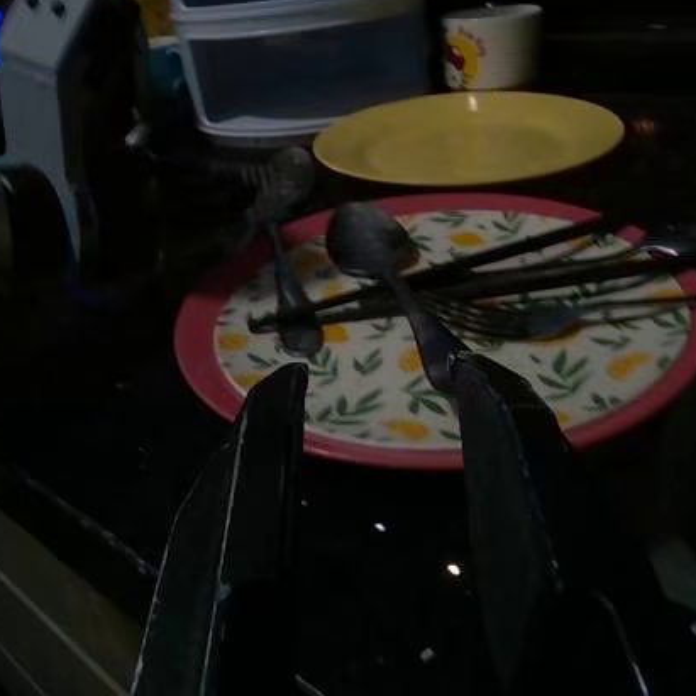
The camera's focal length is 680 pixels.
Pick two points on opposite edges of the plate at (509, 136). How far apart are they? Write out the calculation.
True size ≈ 20.9 cm
Edges: (314, 147), (623, 131)
Size in the image = √((623 - 314)² + (147 - 131)²) = 309 px
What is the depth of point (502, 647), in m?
0.07
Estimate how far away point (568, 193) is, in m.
0.40
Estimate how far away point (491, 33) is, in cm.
54.5
